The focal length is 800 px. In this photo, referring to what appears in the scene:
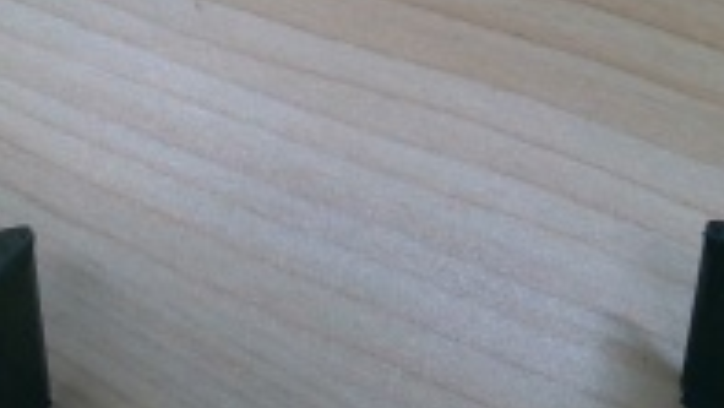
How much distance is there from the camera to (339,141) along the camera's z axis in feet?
0.458

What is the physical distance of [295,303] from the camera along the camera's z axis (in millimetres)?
125

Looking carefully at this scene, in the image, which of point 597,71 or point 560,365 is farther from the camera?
point 597,71

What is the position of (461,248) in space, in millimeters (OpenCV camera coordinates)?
(16, 7, 131)

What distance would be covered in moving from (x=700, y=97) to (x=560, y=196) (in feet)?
0.115

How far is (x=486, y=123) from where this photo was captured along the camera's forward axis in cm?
14.4

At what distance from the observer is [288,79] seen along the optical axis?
146 mm

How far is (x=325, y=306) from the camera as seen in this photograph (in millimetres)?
125

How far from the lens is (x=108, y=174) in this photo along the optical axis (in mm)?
133

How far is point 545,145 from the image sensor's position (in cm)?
14.2

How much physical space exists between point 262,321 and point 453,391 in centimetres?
3.1

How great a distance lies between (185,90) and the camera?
0.468 ft

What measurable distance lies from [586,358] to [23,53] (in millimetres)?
111

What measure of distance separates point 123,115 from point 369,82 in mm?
45

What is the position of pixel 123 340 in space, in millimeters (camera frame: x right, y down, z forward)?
(-37, 21, 120)

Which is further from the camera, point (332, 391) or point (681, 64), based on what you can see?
point (681, 64)

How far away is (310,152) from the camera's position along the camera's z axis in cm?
13.8

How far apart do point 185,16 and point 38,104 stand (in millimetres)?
32

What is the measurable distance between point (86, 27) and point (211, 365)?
71mm

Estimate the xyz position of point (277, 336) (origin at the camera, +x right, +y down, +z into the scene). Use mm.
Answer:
(-13, 20, 122)
